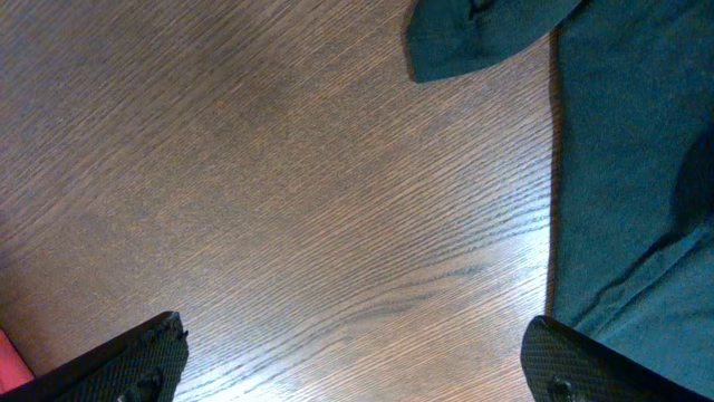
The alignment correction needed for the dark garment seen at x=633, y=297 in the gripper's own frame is 16.7 centimetres right and 7.2 centimetres down.
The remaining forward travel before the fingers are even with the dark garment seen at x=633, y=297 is 10.1 centimetres.
